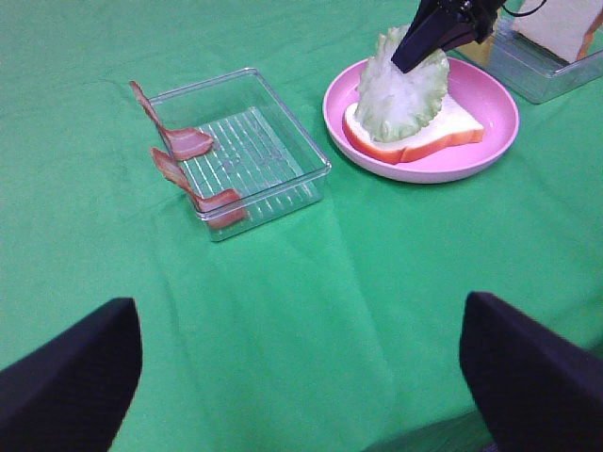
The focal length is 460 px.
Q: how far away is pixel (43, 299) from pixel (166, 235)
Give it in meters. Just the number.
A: 0.115
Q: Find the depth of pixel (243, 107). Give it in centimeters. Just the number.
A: 56.7
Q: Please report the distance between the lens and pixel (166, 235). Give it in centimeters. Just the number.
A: 44.8
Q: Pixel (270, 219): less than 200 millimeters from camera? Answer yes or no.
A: No
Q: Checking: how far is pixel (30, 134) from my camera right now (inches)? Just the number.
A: 21.7
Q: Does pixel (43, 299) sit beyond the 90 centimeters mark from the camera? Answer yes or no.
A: No
